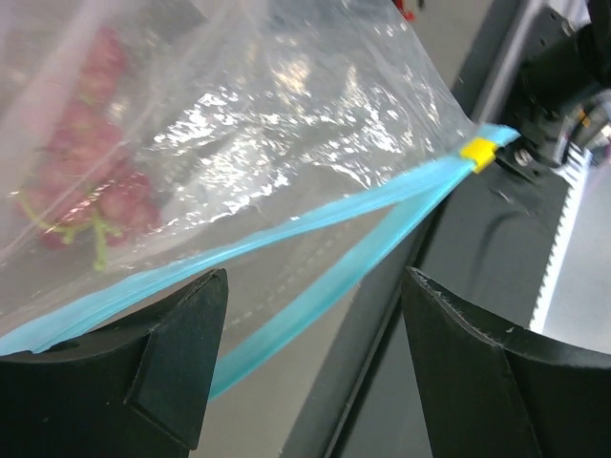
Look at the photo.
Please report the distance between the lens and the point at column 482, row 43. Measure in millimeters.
I'd say 374mm.
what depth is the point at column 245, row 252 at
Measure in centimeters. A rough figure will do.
I'd say 27cm.
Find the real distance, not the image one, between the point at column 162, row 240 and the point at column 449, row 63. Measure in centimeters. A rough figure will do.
~30cm
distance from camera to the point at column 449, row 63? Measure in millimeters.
Roughly 355mm.
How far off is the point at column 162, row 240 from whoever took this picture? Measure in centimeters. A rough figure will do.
25cm, roughly.
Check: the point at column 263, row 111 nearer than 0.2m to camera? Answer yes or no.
no
